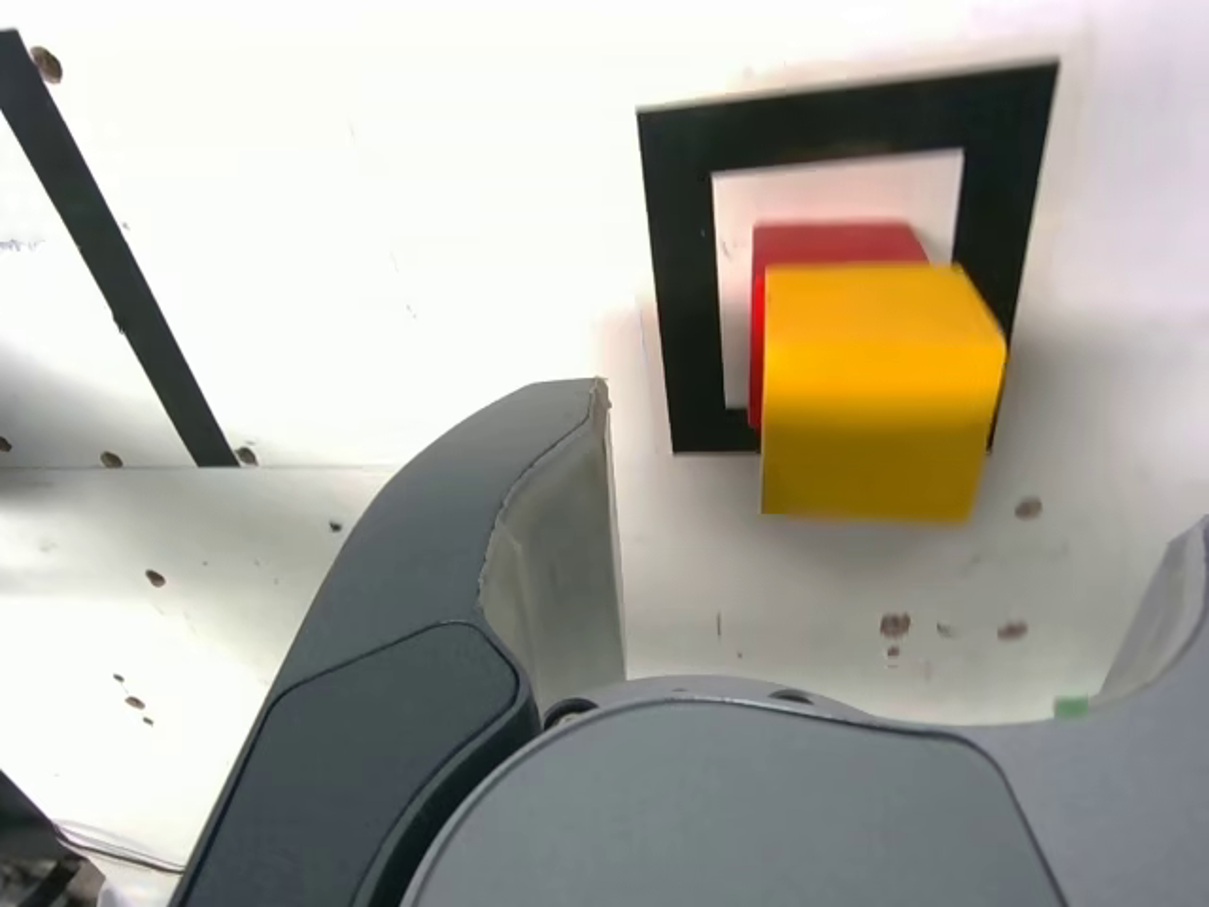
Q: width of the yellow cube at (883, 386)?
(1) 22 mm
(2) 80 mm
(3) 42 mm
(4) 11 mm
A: 3
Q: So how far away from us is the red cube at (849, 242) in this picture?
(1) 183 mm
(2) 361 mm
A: 1
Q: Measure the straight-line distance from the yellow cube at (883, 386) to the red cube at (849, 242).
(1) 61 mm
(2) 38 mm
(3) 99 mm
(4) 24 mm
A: 1
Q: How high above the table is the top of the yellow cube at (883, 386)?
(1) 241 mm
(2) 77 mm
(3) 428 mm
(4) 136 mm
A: 2
